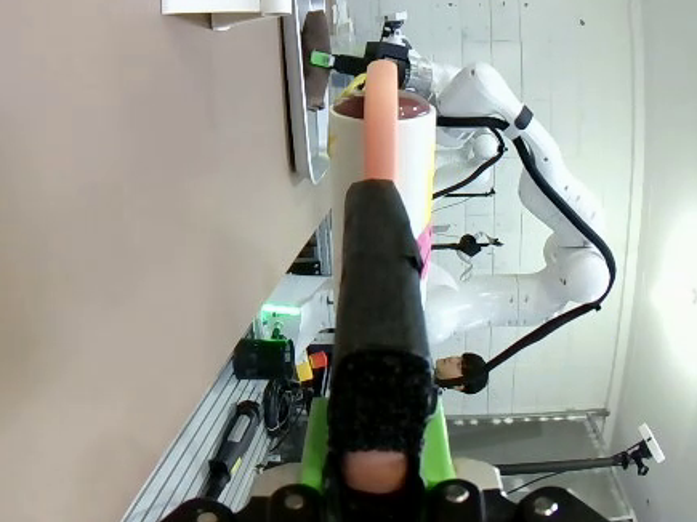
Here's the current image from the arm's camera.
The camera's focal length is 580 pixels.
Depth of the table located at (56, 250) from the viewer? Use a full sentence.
The table located at (56, 250) is at a depth of 29.7 centimetres.

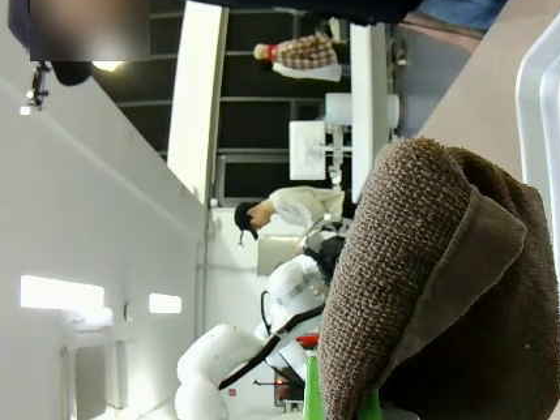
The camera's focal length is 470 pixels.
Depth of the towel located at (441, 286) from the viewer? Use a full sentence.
The towel located at (441, 286) is at a depth of 10.8 centimetres.

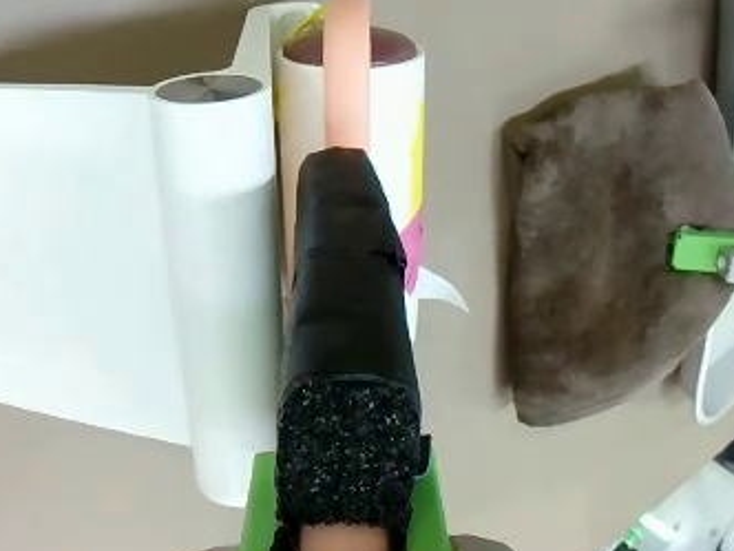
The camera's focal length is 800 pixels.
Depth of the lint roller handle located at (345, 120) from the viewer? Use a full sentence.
The lint roller handle located at (345, 120) is at a depth of 17.6 centimetres.

